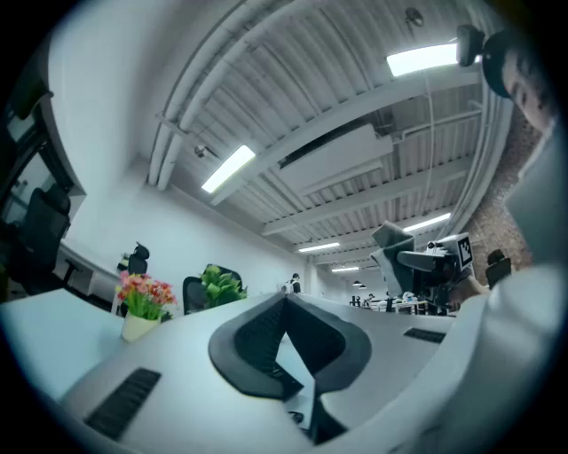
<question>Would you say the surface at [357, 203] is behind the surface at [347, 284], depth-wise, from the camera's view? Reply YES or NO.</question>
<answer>NO.</answer>
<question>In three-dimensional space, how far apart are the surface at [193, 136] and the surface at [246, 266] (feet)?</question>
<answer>12.3</answer>
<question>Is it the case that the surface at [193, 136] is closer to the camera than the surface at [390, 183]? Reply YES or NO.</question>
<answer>YES.</answer>
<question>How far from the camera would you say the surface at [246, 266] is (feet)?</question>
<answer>13.4</answer>
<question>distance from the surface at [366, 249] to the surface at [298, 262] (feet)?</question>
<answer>10.5</answer>
